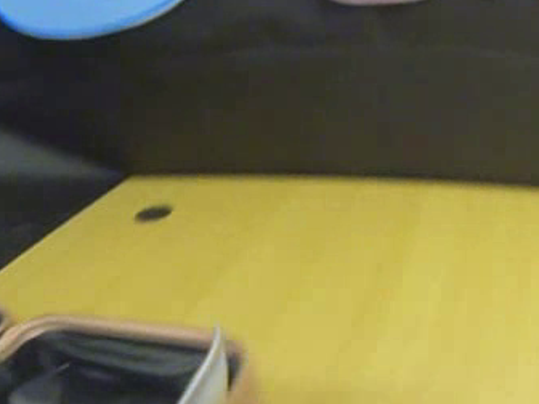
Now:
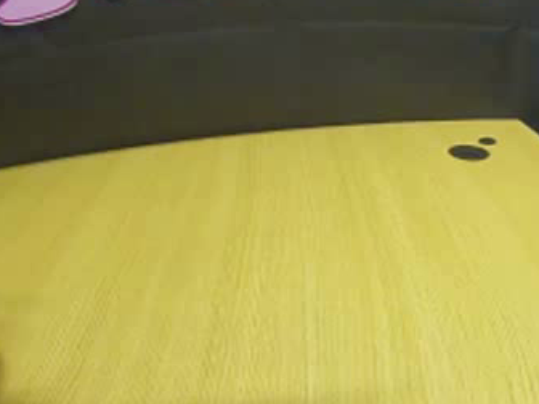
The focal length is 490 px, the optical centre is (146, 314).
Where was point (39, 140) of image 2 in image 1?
[317, 156]
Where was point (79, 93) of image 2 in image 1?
[386, 111]
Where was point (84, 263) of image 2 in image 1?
[413, 366]
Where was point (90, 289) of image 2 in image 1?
out of view
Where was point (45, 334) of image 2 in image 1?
out of view
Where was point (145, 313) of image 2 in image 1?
out of view
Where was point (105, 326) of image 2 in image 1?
out of view
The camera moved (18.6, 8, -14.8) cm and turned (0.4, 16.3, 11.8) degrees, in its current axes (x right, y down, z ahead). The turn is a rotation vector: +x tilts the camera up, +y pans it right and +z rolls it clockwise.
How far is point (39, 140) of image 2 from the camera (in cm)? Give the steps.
Same point in image 1: (317, 156)
Lens distortion: too large to triangulate
Depth by eye ~ 76.7 cm
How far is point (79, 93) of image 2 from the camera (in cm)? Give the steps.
Same point in image 1: (386, 111)
Lens distortion: too large to triangulate
Depth by eye ~ 67.6 cm
